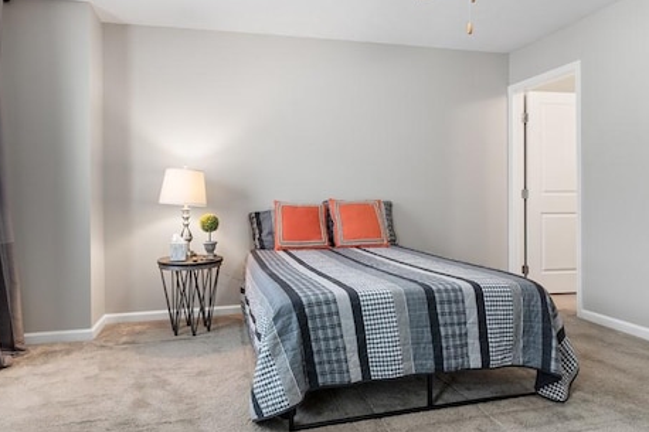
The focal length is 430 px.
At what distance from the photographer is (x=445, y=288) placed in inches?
76.2

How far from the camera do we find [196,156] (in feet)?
11.6

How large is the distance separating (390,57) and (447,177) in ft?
4.04

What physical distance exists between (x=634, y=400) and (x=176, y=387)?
219 centimetres

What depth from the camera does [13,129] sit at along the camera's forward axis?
2.87 metres

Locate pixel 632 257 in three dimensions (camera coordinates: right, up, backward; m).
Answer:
(2.15, -0.28, -3.06)

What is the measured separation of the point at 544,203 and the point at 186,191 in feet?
10.9

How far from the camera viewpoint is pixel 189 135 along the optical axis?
11.5 feet

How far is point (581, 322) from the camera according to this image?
339 cm

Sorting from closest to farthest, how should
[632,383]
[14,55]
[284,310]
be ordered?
[284,310] → [632,383] → [14,55]

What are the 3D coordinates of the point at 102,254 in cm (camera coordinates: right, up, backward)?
(-170, -29, -332)

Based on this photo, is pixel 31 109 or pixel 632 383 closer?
pixel 632 383

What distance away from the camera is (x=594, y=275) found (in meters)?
3.38

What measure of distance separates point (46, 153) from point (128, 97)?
2.54 feet

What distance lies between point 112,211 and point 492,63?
3.68 metres

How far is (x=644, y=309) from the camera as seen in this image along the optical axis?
118 inches

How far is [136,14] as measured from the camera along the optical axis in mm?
3214

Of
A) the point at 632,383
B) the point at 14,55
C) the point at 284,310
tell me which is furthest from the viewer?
the point at 14,55

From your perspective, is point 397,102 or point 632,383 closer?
point 632,383

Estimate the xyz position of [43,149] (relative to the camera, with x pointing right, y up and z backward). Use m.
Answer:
(-1.91, 0.45, -2.92)

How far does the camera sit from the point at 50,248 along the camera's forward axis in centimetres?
295

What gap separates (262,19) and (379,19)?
0.90 meters
